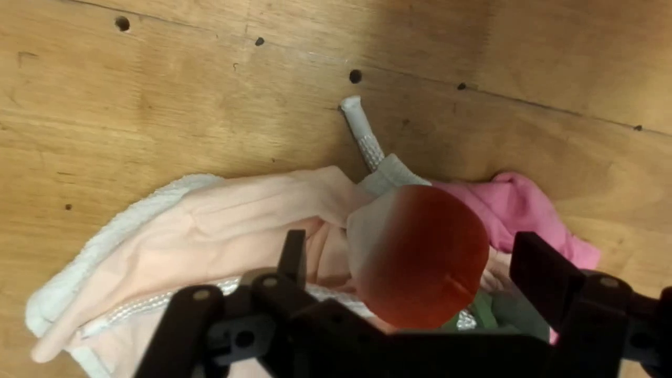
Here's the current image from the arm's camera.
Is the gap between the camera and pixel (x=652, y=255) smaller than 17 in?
yes
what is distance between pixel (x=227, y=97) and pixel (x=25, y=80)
5.3 in
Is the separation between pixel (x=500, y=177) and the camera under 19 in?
yes
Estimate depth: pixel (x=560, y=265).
5.0 in
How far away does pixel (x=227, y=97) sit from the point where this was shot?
10.6 in
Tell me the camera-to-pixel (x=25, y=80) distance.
10.2 in
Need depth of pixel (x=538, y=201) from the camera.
11.2 in
